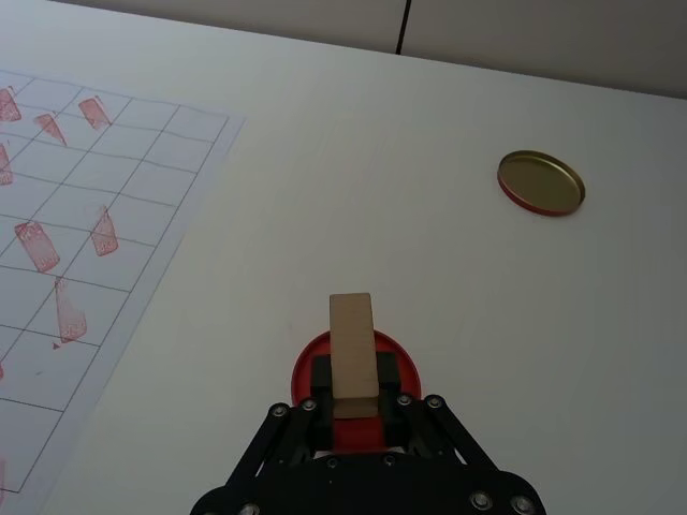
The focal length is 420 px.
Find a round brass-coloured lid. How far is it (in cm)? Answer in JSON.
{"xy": [541, 181], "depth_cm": 31.3}
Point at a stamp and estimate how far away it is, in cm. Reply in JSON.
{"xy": [353, 347], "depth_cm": 16.8}
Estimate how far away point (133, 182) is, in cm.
27.5
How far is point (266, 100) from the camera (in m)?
0.34
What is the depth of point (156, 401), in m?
0.20
